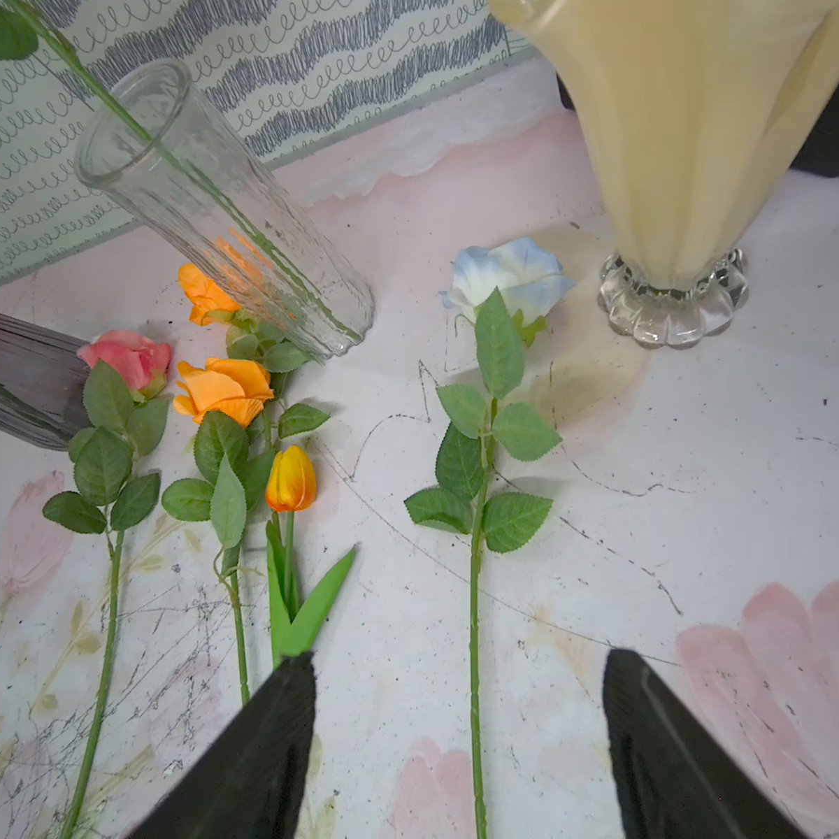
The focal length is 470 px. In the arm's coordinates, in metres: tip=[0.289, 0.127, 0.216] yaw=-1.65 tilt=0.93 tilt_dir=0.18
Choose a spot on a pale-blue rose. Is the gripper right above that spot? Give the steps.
Pale-blue rose: pixel (508, 277)
Spot straight below the gripper: (574, 653)
Error right in the picture ~ -0.012 m
Error up in the picture ~ 0.198 m
Picture right, in the arm's axes = (cos(yaw), sin(yaw)) = (cos(-1.65), sin(-1.65)) = (-0.079, -0.997)
Picture up, in the arm's axes = (-sin(yaw), cos(yaw)) = (0.997, -0.079)
Move = error right * picture right + error up * picture up = -0.012 * (-0.079, -0.997) + 0.198 * (0.997, -0.079) = (0.198, -0.004) m
Goal = tip + move = (0.289, 0.127) + (0.198, -0.004) = (0.487, 0.123) m
Length of the move = sqrt(0.198**2 + (-0.004)**2) = 0.198 m
Lined up (within 0.02 m)? 0.198 >= 0.02, so no
